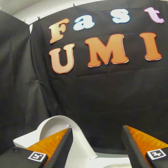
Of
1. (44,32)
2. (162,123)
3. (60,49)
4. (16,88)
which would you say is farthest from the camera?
(44,32)

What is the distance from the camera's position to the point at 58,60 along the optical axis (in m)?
1.224

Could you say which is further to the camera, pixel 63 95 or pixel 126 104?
pixel 63 95

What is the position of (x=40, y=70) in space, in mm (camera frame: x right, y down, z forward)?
(-565, -192, 1314)

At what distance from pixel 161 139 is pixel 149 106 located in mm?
528

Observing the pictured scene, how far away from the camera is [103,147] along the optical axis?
3.558ft

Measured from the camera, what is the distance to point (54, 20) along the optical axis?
1.302 m

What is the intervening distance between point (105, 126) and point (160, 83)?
2.508 feet

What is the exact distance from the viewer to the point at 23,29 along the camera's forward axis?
132.8cm

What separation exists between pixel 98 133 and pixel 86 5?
191.7cm

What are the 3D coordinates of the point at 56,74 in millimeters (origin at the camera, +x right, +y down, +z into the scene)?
(-325, -127, 1252)

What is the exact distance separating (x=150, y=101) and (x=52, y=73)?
1143 millimetres

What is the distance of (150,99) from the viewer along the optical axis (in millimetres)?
882

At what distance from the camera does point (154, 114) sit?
86.4 centimetres

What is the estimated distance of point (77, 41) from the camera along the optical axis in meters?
1.133

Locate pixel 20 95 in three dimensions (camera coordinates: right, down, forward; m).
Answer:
(-0.716, 0.144, 1.062)

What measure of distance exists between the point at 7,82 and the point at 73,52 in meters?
0.841

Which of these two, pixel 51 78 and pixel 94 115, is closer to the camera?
pixel 94 115

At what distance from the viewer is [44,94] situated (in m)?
1.268

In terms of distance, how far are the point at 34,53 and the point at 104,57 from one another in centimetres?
96.0

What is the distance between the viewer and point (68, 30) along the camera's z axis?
119.1 cm

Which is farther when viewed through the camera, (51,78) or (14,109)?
(51,78)

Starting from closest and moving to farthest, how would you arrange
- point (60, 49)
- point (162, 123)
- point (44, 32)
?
point (162, 123)
point (60, 49)
point (44, 32)
